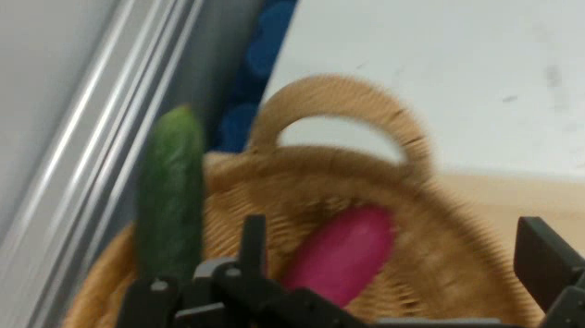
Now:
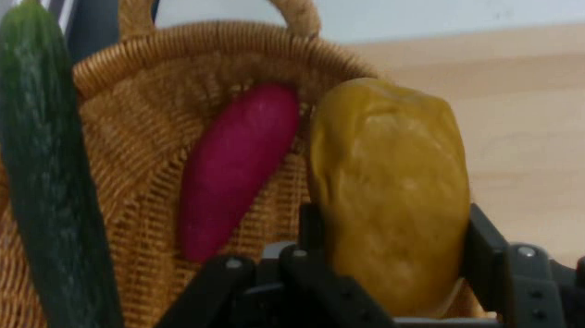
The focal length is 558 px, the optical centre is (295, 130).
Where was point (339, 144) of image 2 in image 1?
out of view
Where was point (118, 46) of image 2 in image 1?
[246, 156]
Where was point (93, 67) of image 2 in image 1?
[220, 171]
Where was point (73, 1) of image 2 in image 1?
[171, 72]
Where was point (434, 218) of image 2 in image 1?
out of view
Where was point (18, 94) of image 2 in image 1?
[164, 197]
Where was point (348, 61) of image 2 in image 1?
[456, 207]
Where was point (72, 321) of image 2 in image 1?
out of view
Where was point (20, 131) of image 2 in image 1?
[161, 230]
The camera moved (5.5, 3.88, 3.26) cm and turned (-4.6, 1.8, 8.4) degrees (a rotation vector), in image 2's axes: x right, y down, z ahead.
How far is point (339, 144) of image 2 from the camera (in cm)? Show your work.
In image 1: out of view, so can't triangulate
Depth by eye ≈ 16.1 cm
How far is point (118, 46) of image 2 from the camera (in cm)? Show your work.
In image 1: (246, 156)
Lens distortion: small
Without the rotation = (246, 156) rotated by (4.6, -1.8, -8.4) degrees = (229, 120)
Disparity in x = 229 - 118 = 111 px
Pixels from centre = 229 - 295 = -66 px
Depth = (focal length × move right - pixels from centre × move ahead) / disparity = (558 × 5.5 - (-66) × 3.26) / 111 = (3069 - (-215.16)) / 111 = 3284.16 / 111 = 29.6 cm
